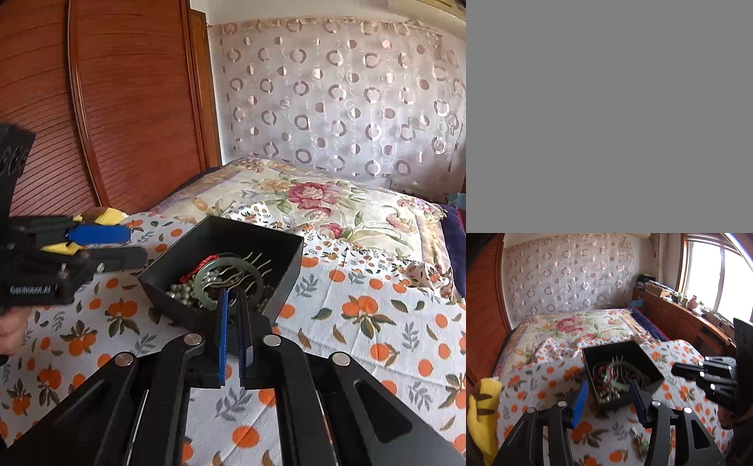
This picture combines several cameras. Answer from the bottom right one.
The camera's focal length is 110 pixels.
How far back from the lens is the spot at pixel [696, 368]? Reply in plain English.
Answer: 0.126 meters or so.
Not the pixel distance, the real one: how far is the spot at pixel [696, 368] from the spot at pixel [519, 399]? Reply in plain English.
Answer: Best guess: 0.342 meters.
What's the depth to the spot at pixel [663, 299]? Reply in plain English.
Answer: It's 1.371 meters away.
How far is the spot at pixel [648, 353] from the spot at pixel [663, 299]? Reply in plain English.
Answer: About 1.523 meters.
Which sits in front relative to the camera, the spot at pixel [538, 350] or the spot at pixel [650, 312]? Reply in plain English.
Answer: The spot at pixel [538, 350].
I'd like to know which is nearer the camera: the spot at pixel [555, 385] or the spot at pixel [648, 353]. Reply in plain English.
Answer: The spot at pixel [555, 385] is nearer.
